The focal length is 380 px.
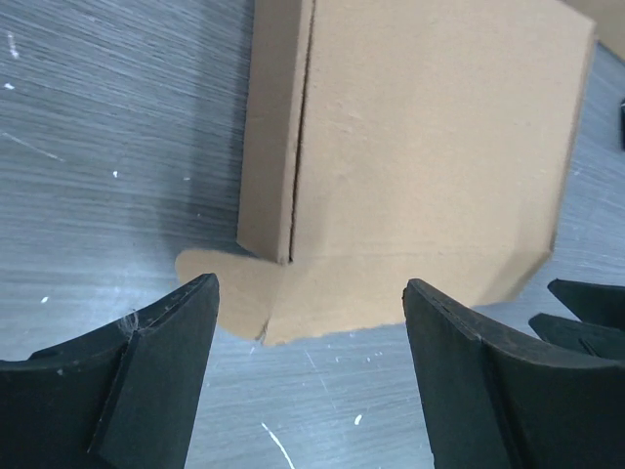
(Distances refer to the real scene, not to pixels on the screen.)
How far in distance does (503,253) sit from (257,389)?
0.210m

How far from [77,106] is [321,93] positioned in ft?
0.389

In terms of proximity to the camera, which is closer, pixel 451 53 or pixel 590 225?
pixel 451 53

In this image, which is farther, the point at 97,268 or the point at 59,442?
the point at 97,268

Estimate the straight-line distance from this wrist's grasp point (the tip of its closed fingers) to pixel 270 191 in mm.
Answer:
64

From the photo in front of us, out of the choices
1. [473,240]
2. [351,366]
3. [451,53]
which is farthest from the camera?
[351,366]

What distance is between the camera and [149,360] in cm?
8.8

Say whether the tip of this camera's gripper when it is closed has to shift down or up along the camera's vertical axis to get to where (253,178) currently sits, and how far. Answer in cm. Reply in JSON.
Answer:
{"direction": "up", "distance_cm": 4.9}

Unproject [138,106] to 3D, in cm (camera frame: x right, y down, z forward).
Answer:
(-9.1, -6.7, 19.7)

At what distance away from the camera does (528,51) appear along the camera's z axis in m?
0.257

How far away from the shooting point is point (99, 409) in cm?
6.8

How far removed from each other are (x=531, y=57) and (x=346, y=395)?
291 millimetres

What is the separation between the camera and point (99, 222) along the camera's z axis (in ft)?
0.652

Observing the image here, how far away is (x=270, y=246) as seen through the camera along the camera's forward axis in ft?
0.645

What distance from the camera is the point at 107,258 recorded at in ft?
0.670

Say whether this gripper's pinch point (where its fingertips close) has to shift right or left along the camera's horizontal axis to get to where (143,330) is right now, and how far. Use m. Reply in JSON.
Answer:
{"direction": "left", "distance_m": 0.038}

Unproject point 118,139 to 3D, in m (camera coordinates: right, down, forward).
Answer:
(-0.100, -0.050, 0.196)

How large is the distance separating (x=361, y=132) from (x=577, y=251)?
0.439 meters

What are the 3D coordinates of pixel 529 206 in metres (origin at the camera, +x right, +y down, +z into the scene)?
(0.166, -0.023, 0.292)

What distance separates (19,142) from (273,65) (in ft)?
0.407

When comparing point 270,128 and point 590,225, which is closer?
point 270,128

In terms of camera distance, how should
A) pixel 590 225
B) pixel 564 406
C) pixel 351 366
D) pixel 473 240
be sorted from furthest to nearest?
pixel 590 225, pixel 351 366, pixel 473 240, pixel 564 406

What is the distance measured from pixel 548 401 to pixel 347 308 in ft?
0.571

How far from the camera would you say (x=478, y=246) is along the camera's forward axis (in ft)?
0.892

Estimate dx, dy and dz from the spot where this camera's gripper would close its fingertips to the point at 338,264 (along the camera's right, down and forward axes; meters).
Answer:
(0.016, -0.002, 0.062)

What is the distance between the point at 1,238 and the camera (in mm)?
178

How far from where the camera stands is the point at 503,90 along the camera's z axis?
0.249 m
